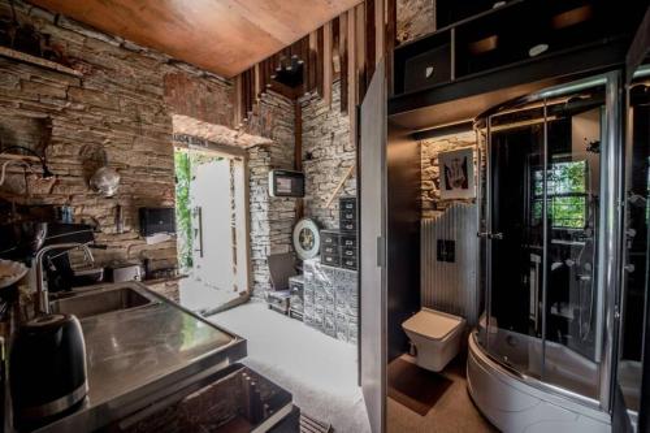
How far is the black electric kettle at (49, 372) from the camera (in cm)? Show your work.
Edges: (46, 315), (46, 423)
Real size ≈ 26.9 cm
Apparent size = 423 - 315 = 108 px
Focal length ≈ 260 px
Depth = focal length · real size / apparent size = 260 · 26.9 / 108 = 64.8 cm
